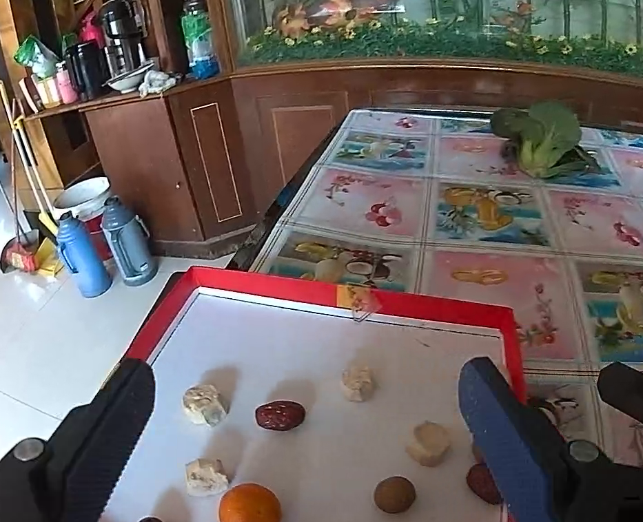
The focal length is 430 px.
1. Work out how far point (351, 486) is from the camera's viewpoint. (in cm)
Around 21.0 centimetres.
2. Work out how far point (225, 373) is from the camera's viewpoint. (in cm)
Around 27.8 centimetres.
3. Work out how far point (232, 191) is from the camera's viewpoint. (in cm)
Around 158.1 centimetres.
4. Work out how far point (546, 45) is from the camera's viewpoint. (in cm)
Around 110.2 centimetres.
5. Work out how far point (522, 470) is from the camera's viewpoint. (in cm)
Around 6.9 centimetres.
6. Work out how far point (639, 186) is from the camera's viewpoint. (in cm)
Around 45.5 centimetres.
7. How far does the camera sit from point (34, 91)? (in cm)
Around 139.8 centimetres.
